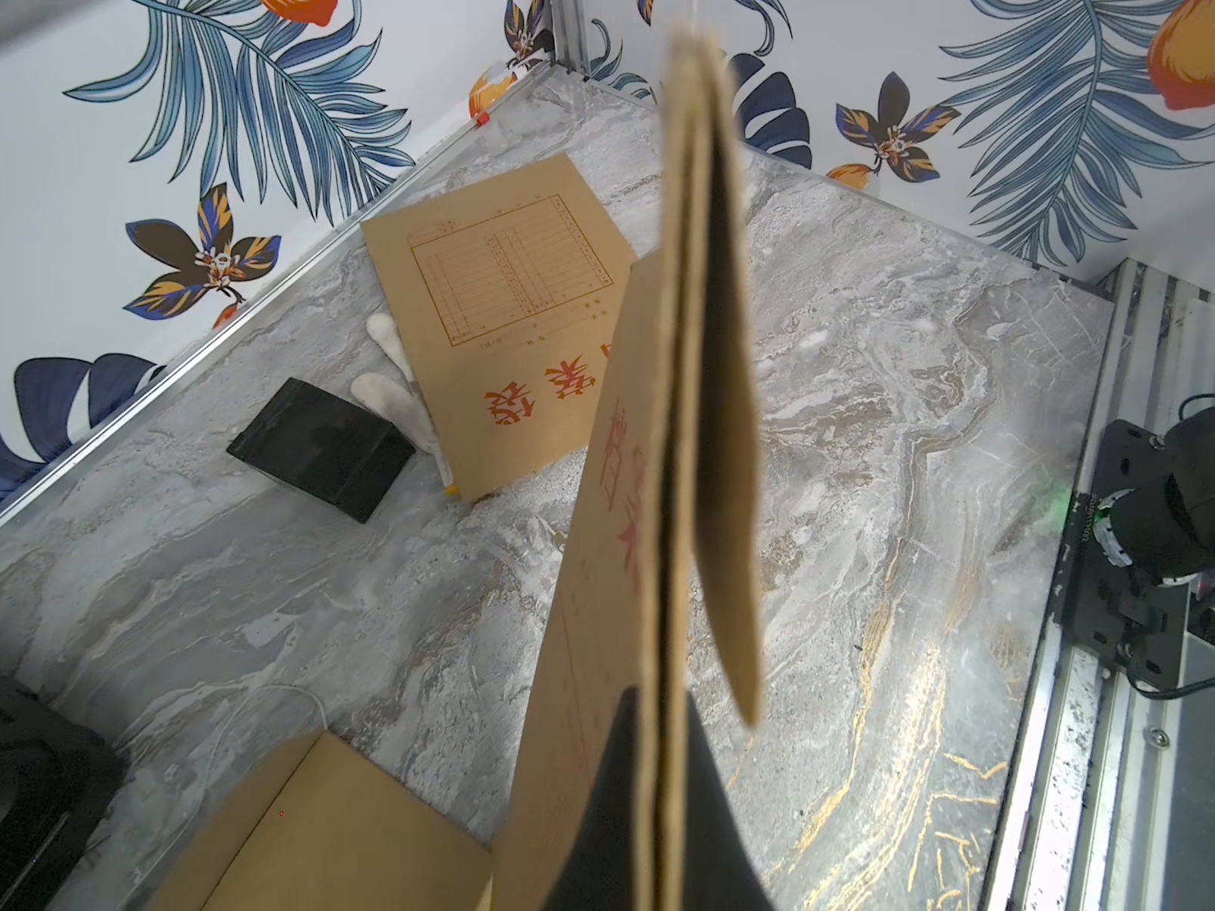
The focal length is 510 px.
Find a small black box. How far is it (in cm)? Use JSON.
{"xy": [315, 441], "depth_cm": 38.4}
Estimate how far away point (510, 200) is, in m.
0.555
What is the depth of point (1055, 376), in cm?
48.0
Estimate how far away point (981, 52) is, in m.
0.491
